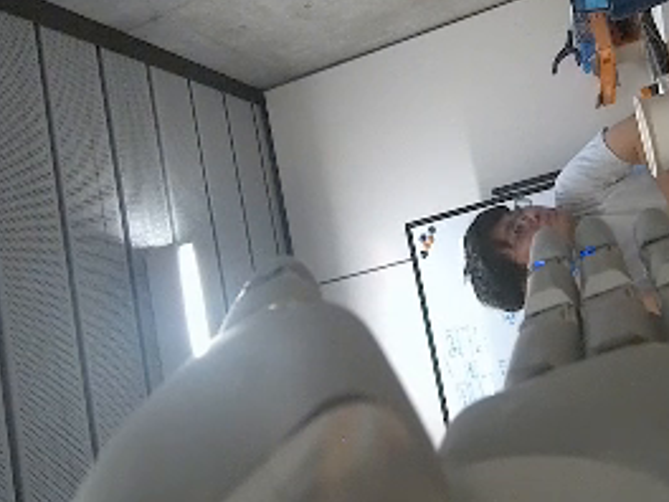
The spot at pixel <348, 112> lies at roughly 2.55 meters from the camera.
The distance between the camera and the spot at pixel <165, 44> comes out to 2.19 meters.
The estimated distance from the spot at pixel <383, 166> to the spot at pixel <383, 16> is 0.57 meters.
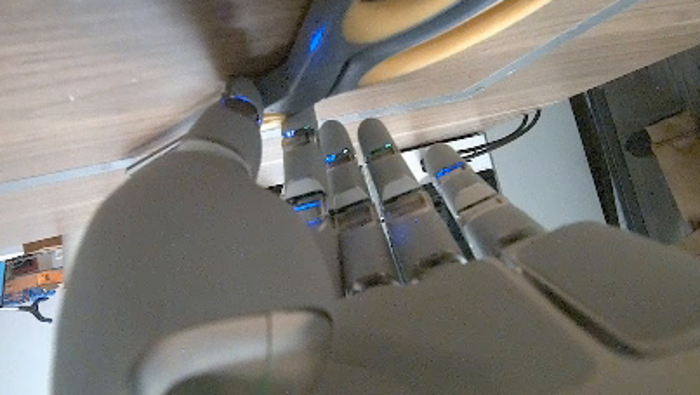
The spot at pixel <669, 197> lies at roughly 1.59 meters from the camera.
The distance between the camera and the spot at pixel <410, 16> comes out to 0.12 meters.
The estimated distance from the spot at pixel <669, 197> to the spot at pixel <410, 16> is 1.81 meters.
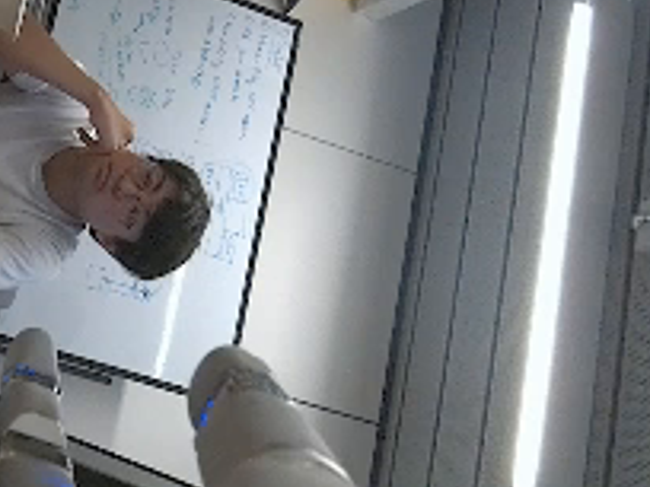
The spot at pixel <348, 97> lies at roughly 2.80 meters from the camera.
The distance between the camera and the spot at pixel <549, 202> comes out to 2.12 meters.
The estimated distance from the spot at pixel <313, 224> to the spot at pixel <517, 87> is 0.69 meters.
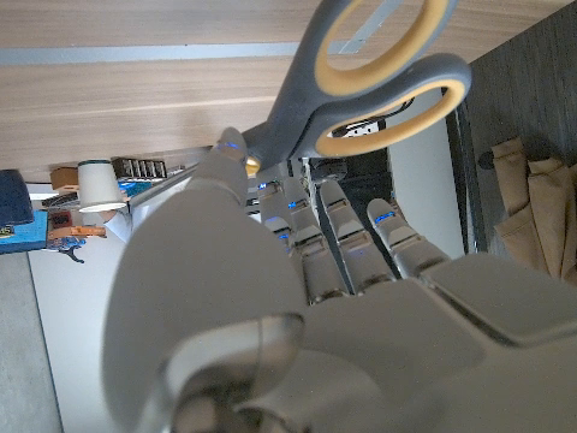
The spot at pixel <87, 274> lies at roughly 1.81 meters from the camera.
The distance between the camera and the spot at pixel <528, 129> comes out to 1.38 meters.
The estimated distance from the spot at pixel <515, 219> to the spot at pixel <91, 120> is 1.65 meters.
